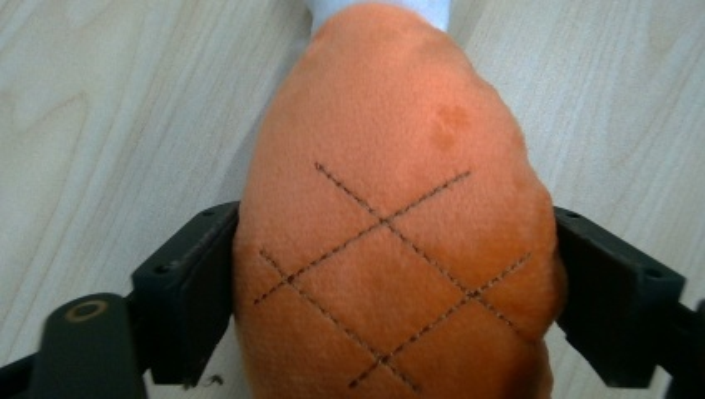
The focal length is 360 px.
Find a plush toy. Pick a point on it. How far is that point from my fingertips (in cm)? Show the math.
Where the fingertips would meet: at (383, 223), depth ≈ 11.4 cm
Plush toy: at (399, 281), depth ≈ 6.2 cm
Ahead = object depth - fingertip depth = 6.2 - 11.4 = -5.2 cm
Right of the fingertips ≈ -0.2 cm
Down from the fingertips ≈ 0.7 cm
Total distance = √(ahead² + right² + down²) = √((-5.2)² + (-0.2)² + 0.7²) = 5.3 cm
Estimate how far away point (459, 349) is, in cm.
6.2
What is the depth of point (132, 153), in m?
0.115
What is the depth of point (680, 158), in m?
0.124
